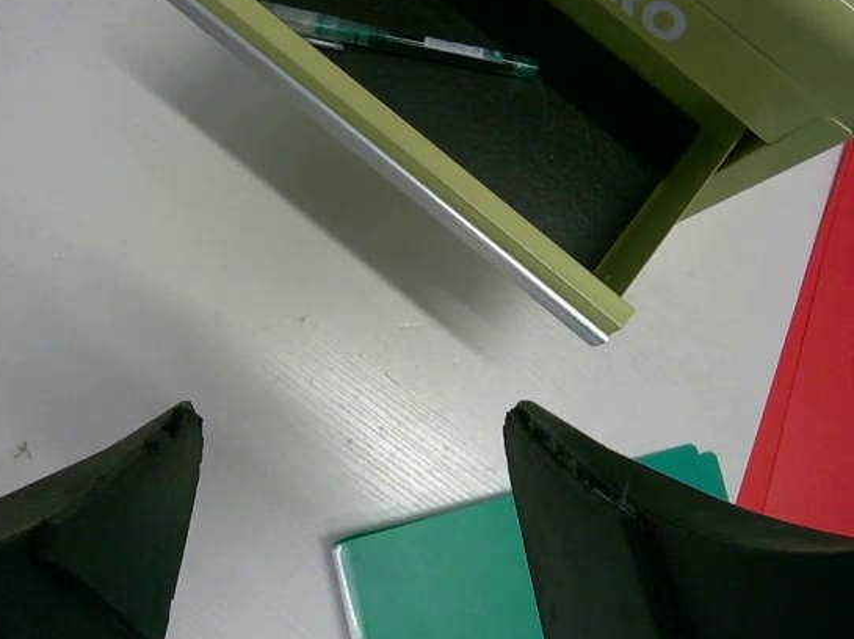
<question>Is the green pen near x=315, y=25 aligned with the gripper to within 0.039 m, going by the line the gripper points along?</question>
<answer>yes</answer>
<question>To open up space between the gripper and the red folder near x=799, y=472, which way should the gripper move sideways?</question>
<answer>left</answer>
<question>i want the red folder near x=799, y=472 where the green folder near x=437, y=589 is. how far left/right, up/down and forward/back in camera terms? In metres, please.</question>
<answer>0.233 m to the left / 0.054 m down / 0.042 m back</answer>
